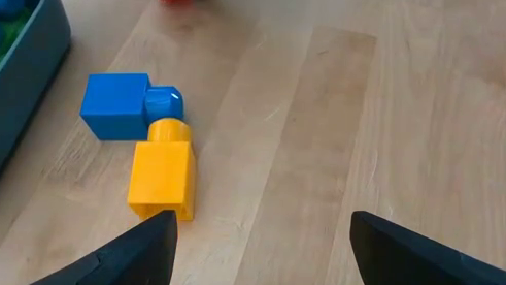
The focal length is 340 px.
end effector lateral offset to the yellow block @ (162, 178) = 4.9 centimeters left
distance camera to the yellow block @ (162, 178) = 18.2 centimeters
